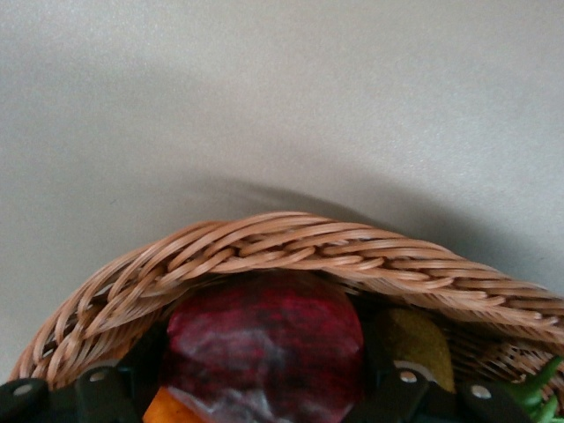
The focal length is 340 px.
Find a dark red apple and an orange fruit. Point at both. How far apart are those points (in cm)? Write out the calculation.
Dark red apple: pixel (265, 345), depth ≈ 11.8 cm
Orange fruit: pixel (172, 410), depth ≈ 15.9 cm
Gap in the image plane ≈ 6.5 cm
Depth gap = 15.9 − 11.8 = 4.1 cm
Straight-line distance = √(gap in the image plane² + depth gap²) = √(6.5² + 4.1²) = 7.7 cm
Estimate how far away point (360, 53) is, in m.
0.162
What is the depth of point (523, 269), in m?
0.195
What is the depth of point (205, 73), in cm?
16.3
